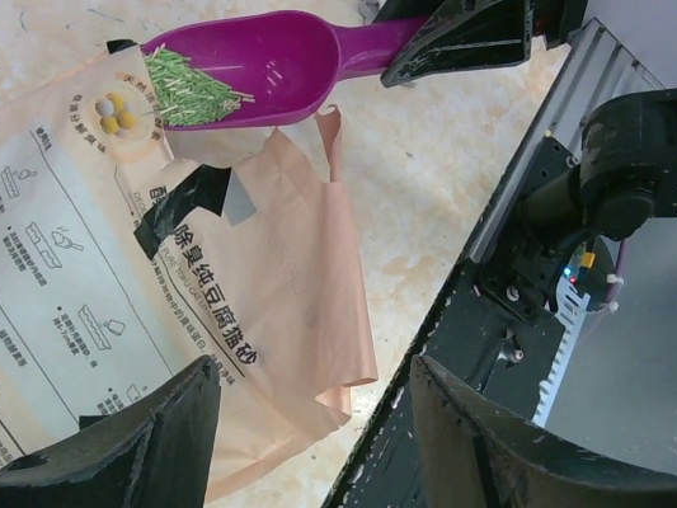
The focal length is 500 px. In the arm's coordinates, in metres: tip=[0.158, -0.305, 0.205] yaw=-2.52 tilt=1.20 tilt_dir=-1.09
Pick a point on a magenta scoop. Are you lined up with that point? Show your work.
Magenta scoop: at (285, 57)
Spot straight below the gripper: (235, 412)
Gap right in the image ~ 0.009 m
Gap up in the image ~ 0.200 m
Image right, in the arm's axes = (cos(yaw), sin(yaw)) = (cos(-2.52), sin(-2.52)) = (-0.813, -0.582)
Image up, in the arm's axes = (-sin(yaw), cos(yaw)) = (0.582, -0.813)
Move = gap right * image right + gap up * image up = 0.009 * (-0.813, -0.582) + 0.200 * (0.582, -0.813) = (0.109, -0.168) m
Target = tip + move = (0.158, -0.305) + (0.109, -0.168) = (0.267, -0.473) m
Length of the move = sqrt(0.109**2 + (-0.168)**2) = 0.200 m
Lined up (within 0.02 m)? 0.200 >= 0.02, so no
